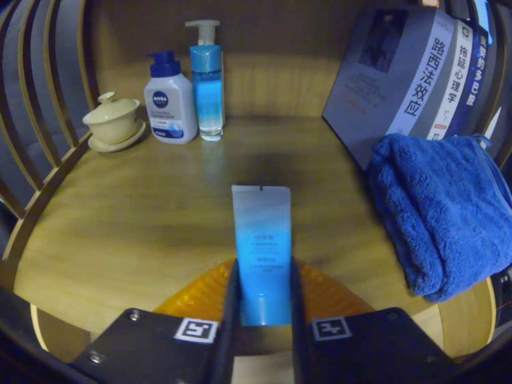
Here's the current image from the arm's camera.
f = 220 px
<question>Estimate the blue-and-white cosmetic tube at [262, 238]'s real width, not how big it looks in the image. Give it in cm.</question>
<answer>3.5 cm</answer>
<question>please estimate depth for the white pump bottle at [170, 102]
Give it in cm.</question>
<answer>23.5 cm</answer>
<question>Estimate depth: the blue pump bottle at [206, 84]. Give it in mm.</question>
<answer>241 mm</answer>
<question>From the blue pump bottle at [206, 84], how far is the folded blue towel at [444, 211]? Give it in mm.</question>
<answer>282 mm</answer>
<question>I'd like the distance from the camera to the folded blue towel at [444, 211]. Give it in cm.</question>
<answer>12.6 cm</answer>
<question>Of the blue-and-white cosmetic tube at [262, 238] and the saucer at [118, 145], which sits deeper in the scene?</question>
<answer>The saucer</answer>
